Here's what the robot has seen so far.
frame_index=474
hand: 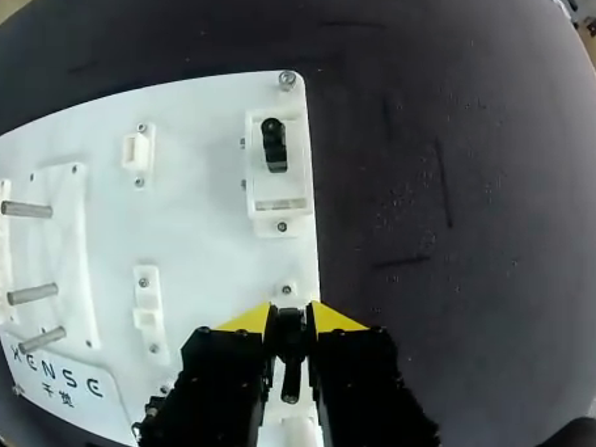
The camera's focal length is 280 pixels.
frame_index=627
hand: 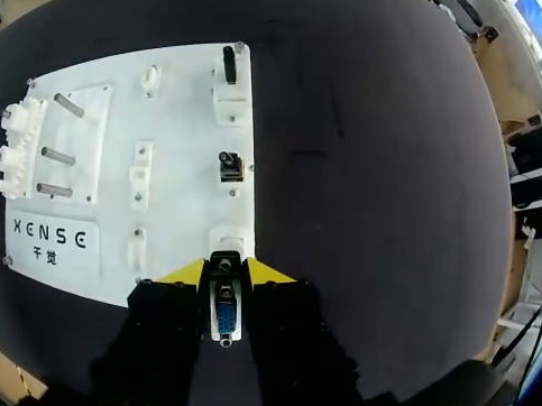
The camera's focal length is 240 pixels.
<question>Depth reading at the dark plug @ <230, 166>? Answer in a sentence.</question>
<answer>Looking through the camera, the dark plug @ <230, 166> is about 167 millimeters away.</answer>
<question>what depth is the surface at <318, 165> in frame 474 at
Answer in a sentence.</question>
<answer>Along the camera's viewing axis, the surface at <318, 165> in frame 474 is 148 millimeters out.</answer>
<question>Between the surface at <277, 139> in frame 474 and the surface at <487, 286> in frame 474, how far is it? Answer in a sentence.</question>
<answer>distance from the surface at <487, 286> in frame 474 to the surface at <277, 139> in frame 474 is roughly 164 millimeters</answer>
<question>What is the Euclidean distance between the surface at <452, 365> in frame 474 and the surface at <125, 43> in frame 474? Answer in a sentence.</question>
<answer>The actual distance between the surface at <452, 365> in frame 474 and the surface at <125, 43> in frame 474 is close to 328 millimeters.</answer>
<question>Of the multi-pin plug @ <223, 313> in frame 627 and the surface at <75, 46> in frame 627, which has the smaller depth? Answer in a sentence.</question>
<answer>Between the multi-pin plug @ <223, 313> in frame 627 and the surface at <75, 46> in frame 627, the one closer to the camera is the multi-pin plug @ <223, 313> in frame 627.</answer>
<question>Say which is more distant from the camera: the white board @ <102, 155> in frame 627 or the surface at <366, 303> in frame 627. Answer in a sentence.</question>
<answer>Of the white board @ <102, 155> in frame 627 and the surface at <366, 303> in frame 627, the one farther from the camera is the surface at <366, 303> in frame 627.</answer>
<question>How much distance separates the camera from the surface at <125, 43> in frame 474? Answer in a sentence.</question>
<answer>Along the camera's viewing axis, the surface at <125, 43> in frame 474 is 144 millimeters out.</answer>
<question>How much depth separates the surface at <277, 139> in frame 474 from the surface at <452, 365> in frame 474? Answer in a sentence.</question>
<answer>Compared with the surface at <277, 139> in frame 474, the surface at <452, 365> in frame 474 is farther from the lens by 56 millimeters.</answer>
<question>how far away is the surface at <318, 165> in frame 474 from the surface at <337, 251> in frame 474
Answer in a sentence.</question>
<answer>The segment joining the surface at <337, 251> in frame 474 and the surface at <318, 165> in frame 474 has a length of 47 millimeters.</answer>
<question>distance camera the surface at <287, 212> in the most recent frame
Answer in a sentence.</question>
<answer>The surface at <287, 212> in the most recent frame lies at roughly 198 millimeters from the camera.</answer>
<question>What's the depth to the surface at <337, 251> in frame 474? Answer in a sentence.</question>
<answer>From where the picture was taken, the surface at <337, 251> in frame 474 is about 147 millimeters away.</answer>
